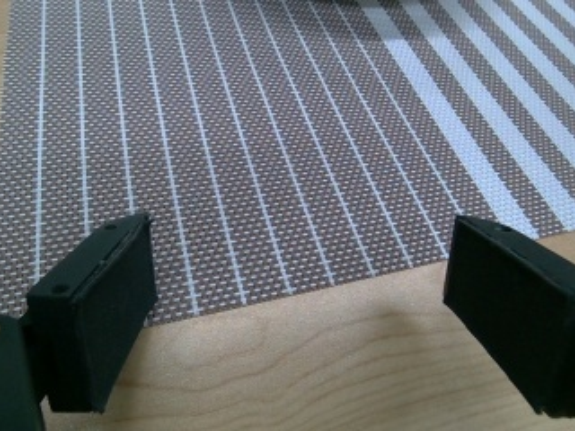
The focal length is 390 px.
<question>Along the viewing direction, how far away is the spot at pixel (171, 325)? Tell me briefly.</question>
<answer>Looks like 9.8 centimetres.</answer>
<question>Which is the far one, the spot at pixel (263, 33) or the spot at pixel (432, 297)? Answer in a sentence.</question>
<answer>The spot at pixel (263, 33) is farther.</answer>
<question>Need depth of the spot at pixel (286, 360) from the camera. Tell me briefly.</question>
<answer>Maybe 9.9 centimetres.</answer>
